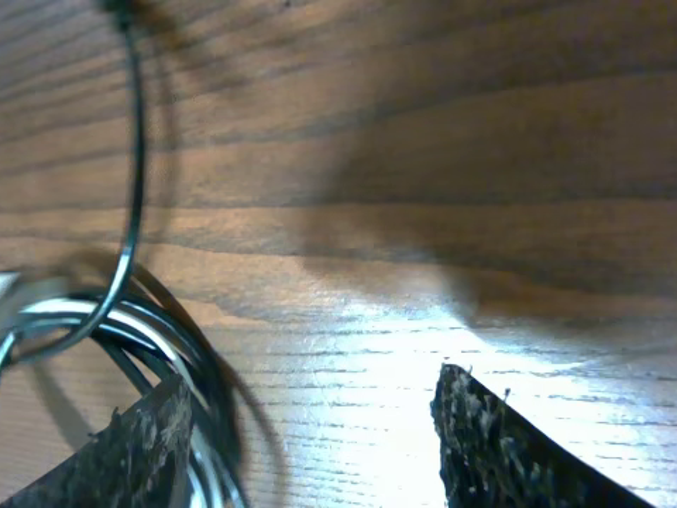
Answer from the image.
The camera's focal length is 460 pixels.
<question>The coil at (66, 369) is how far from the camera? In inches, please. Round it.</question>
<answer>Estimated at 7 inches.</answer>
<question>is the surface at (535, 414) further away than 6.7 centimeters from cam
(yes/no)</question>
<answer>Yes.</answer>
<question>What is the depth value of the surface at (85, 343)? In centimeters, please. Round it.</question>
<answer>The camera is 17 centimeters from the surface at (85, 343).</answer>
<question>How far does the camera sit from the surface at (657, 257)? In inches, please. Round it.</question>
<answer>4 inches, roughly.</answer>
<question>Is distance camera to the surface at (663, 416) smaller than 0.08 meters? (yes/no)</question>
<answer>No.</answer>
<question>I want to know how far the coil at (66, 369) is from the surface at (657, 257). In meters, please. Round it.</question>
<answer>approx 0.20 meters</answer>
